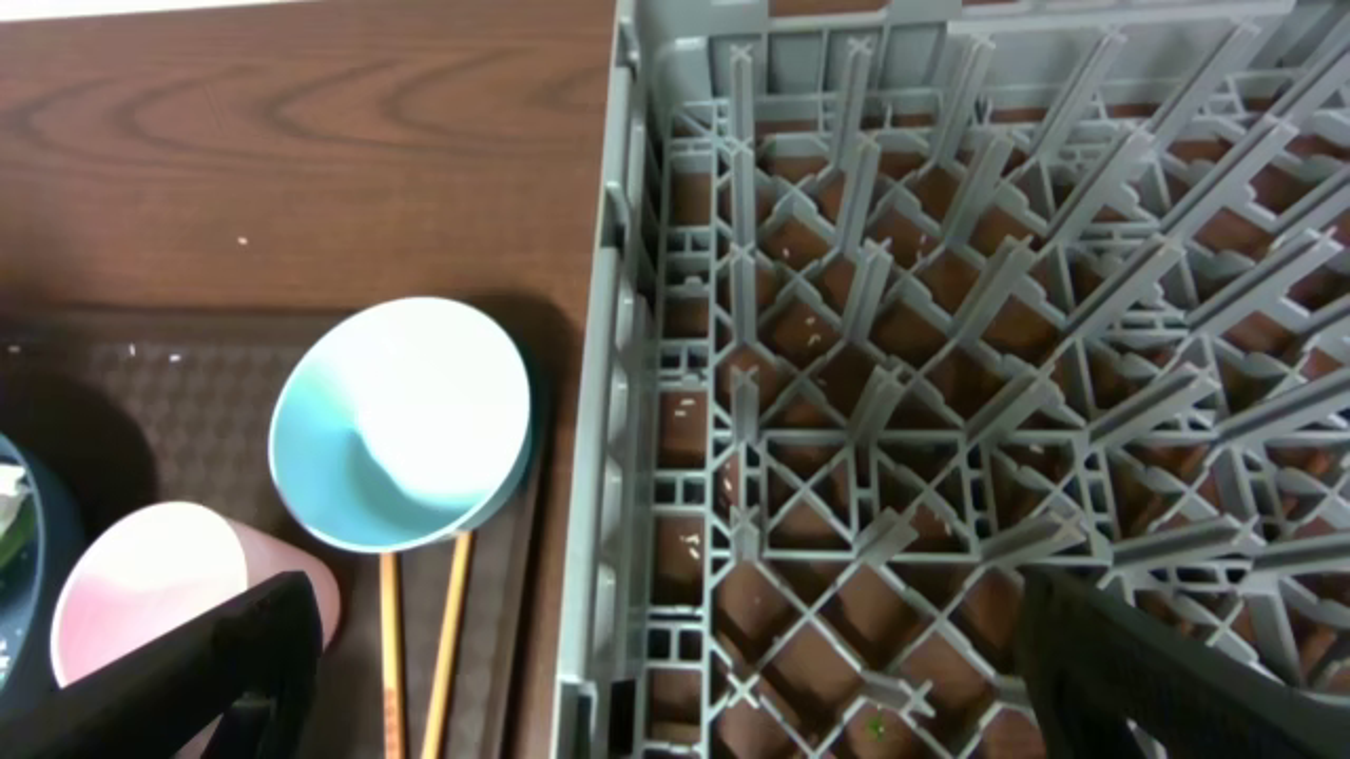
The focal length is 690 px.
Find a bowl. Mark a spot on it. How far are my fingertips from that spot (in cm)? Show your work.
Where the fingertips would meet: at (667, 627), depth ≈ 9.5 cm
Bowl: at (401, 418), depth ≈ 34.9 cm
Ahead = object depth − fingertip depth = 34.9 − 9.5 = 25.4 cm
Right of the fingertips ≈ -13.6 cm
Down from the fingertips ≈ -1.3 cm
Distance = √(ahead² + right² + down²) = √(25.4² + (-13.6)² + (-1.3)²) = 28.8 cm
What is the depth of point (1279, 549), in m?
0.265
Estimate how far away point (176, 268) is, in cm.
41.9
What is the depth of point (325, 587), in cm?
31.9
